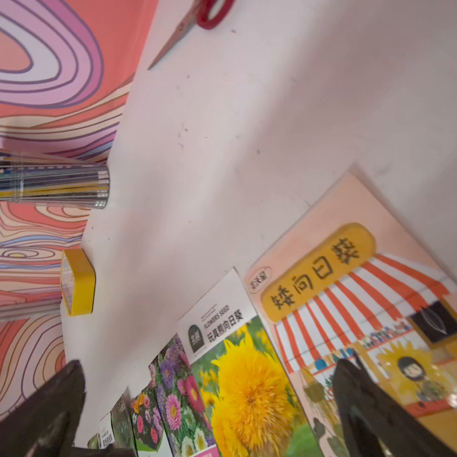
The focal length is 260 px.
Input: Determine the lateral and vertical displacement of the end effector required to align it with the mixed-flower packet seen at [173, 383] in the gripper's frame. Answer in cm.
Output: Shift 5 cm to the left and 21 cm down.
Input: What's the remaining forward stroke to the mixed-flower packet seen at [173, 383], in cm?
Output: About 14 cm, forward only.
